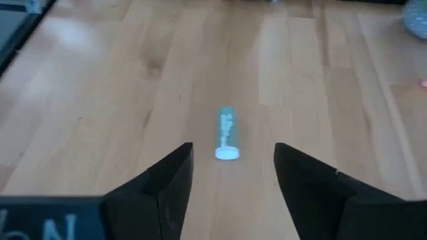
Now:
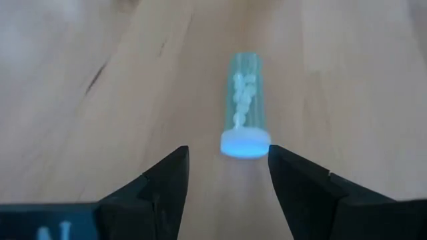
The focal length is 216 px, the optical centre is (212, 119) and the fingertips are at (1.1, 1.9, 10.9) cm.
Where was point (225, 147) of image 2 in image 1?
[217, 154]
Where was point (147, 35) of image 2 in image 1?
[170, 91]
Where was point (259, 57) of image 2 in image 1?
[232, 105]
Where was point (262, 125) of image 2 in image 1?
[235, 145]
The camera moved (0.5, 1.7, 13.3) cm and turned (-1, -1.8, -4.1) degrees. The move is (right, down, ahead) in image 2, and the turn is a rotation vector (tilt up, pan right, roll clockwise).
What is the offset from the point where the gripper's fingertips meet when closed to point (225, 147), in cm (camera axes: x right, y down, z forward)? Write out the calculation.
Same point in image 1: (217, 154)
Lens distortion: small
With the camera's turn undone = (217, 154) rotated by (1, 1.8, 4.1) degrees = (221, 151)
Disparity in x = 221 - 225 = -4 px, too small to triangulate
Depth by eye ≈ 11.3 cm
Right of the camera = (x - centre x) × depth / focal length = (225 - 212) × 11.3 / 216 = 0.7 cm
Down from the camera = (y - centre y) × depth / focal length = (147 - 119) × 11.3 / 216 = 1.5 cm
From the fingertips = (right, down, depth) - fingertips = (0.7, 1.5, 11.3) - (1.1, 1.9, 10.9) = (-0.4, -0.4, 0.4) cm
If I closed now, would that point be between the fingertips? maybe
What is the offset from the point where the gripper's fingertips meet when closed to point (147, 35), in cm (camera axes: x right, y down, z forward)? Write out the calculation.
Same point in image 1: (170, 91)
Lens distortion: small
With the camera's turn undone = (170, 91) rotated by (1, 1.8, 4.1) degrees = (179, 85)
Disparity in y = 85 - 35 = 50 px
Pixels from centre = 85 - 119 = -34 px
Depth = (focal length × move down - pixels from centre × move ahead) / disparity = (216 × 1.7 - (-34) × 13.3) / 50 = (367.2 - (-452.2)) / 50 = 819.4 / 50 = 16.4 cm
Right of the camera = (x - centre x) × depth / focal length = (147 - 212) × 16.4 / 216 = -4.9 cm
Down from the camera = (y - centre y) × depth / focal length = (35 - 119) × 16.4 / 216 = -6.4 cm
From the fingertips = (right, down, depth) - fingertips = (-4.9, -6.4, 16.4) - (1.1, 1.9, 10.9) = (-6.0, -8.3, 5.5) cm
If I closed now, would that point be between the fingertips? no
